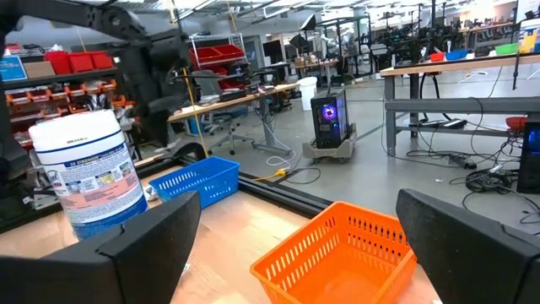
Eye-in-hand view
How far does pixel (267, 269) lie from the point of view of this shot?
I'd say 11.4 inches.

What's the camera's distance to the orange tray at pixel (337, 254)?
Roughly 13.5 inches from the viewpoint.

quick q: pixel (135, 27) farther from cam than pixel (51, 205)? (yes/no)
No

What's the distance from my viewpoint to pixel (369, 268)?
12.4 inches or so.

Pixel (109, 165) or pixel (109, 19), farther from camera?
That's pixel (109, 19).

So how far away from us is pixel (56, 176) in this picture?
Approximately 11.6 inches.

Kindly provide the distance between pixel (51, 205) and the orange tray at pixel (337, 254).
Roughly 24.8 inches.

